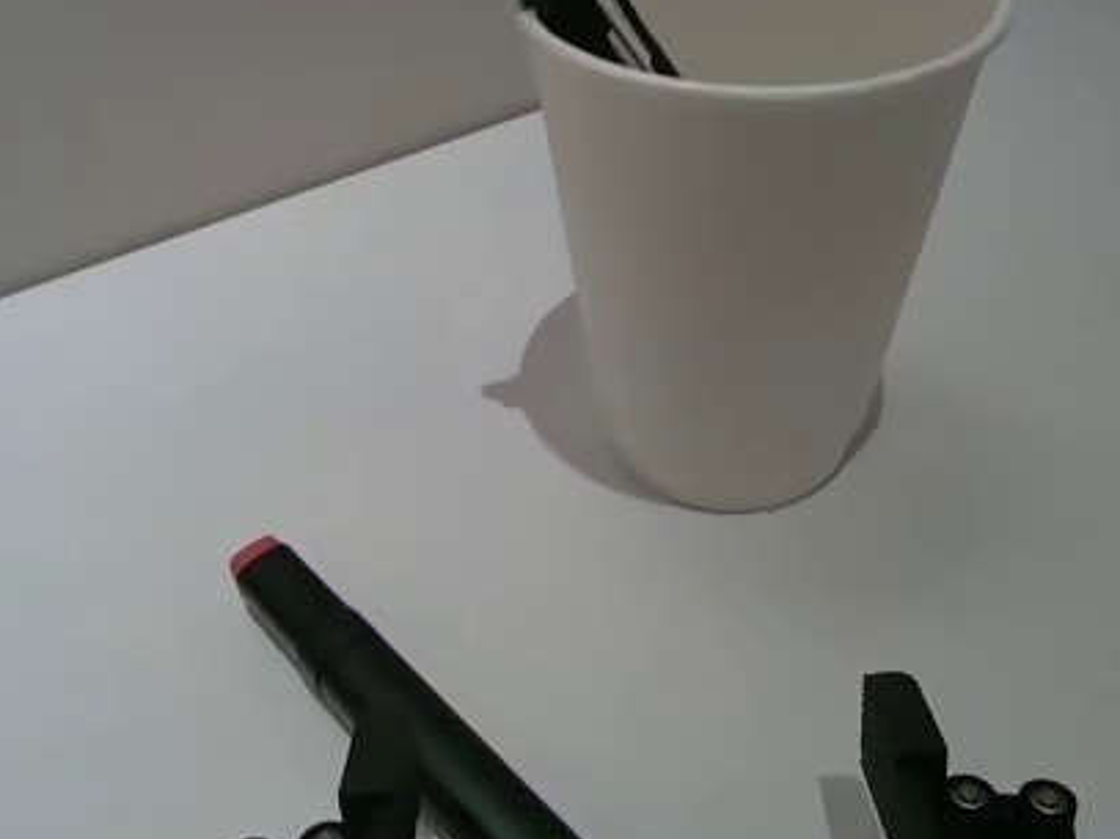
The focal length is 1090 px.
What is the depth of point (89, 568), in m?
0.242
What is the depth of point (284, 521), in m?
0.251
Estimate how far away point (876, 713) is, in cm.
16.6
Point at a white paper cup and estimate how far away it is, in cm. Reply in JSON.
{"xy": [758, 248], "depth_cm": 19.5}
